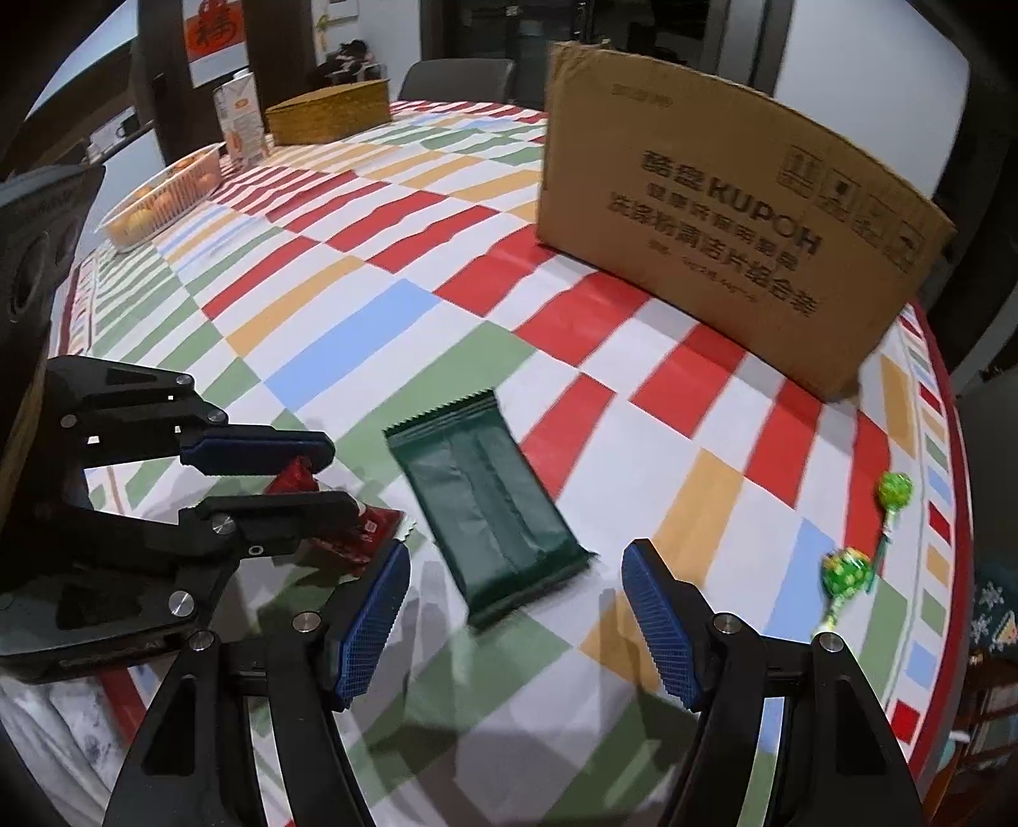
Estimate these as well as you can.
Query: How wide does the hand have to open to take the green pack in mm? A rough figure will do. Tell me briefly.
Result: Looks like 45 millimeters.
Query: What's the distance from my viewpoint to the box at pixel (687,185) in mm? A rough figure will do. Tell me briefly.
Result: Close to 161 millimeters.
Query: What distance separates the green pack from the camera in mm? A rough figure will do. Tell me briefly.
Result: 141 millimeters from the camera.
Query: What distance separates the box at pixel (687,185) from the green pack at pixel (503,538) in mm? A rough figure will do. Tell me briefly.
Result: Approximately 196 millimeters.
